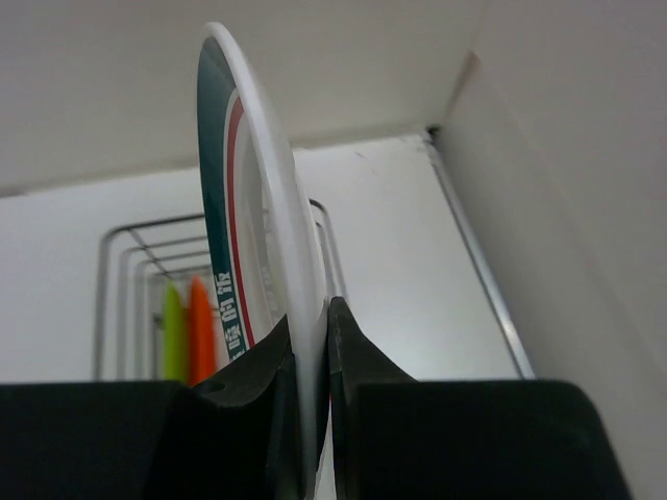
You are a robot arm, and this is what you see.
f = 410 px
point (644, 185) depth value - 35.0 centimeters
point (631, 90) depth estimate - 34.4 centimeters
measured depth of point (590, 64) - 37.9 centimeters
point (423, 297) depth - 54.8 centimeters
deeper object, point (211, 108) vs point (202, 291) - point (202, 291)
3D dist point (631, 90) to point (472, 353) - 32.5 centimeters
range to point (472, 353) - 51.7 centimeters
